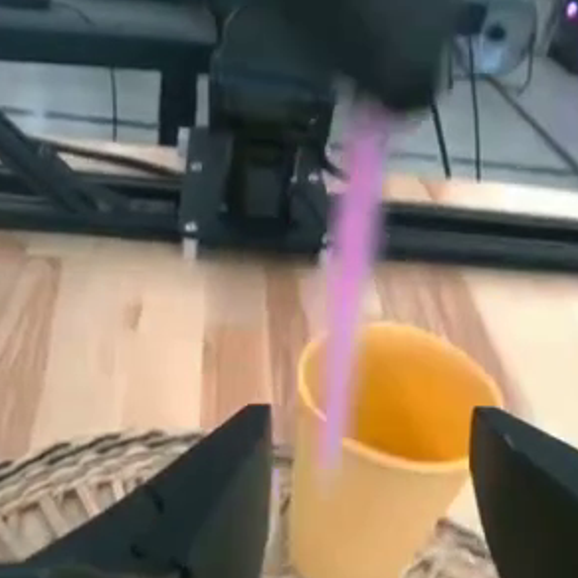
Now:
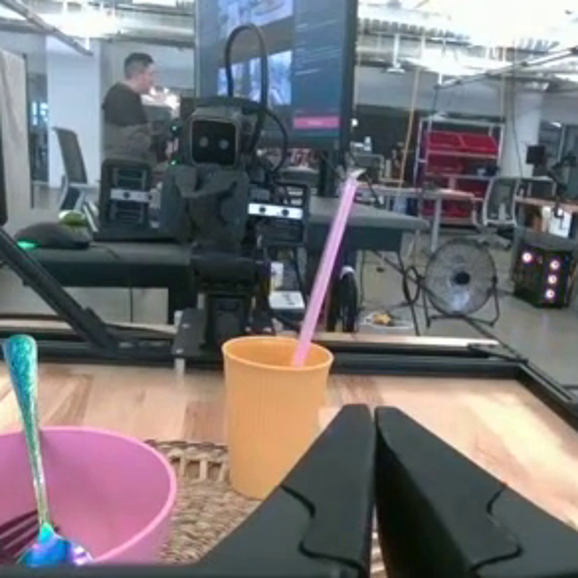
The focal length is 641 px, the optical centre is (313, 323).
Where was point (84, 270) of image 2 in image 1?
[42, 42]
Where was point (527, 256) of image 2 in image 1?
[572, 8]
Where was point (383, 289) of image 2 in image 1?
hidden
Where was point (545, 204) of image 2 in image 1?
out of view
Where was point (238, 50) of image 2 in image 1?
out of view
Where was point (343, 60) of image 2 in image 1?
out of view
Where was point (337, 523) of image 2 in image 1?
on the gripper
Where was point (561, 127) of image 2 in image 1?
out of view
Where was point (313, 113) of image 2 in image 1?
out of view
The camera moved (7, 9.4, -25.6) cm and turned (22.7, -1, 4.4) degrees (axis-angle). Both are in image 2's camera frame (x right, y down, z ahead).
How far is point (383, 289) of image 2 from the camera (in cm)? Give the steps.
Same point in image 1: hidden, so can't triangulate
Estimated depth ≈ 460.1 cm
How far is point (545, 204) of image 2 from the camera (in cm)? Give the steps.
Same point in image 1: out of view, so can't triangulate
Estimated depth ≈ 520.0 cm
